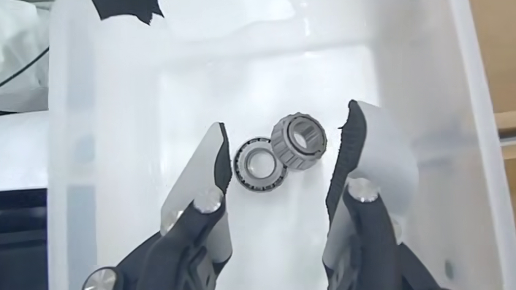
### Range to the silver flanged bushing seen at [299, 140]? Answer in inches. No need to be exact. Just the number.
8

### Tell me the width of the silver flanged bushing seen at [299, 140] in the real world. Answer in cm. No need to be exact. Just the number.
3

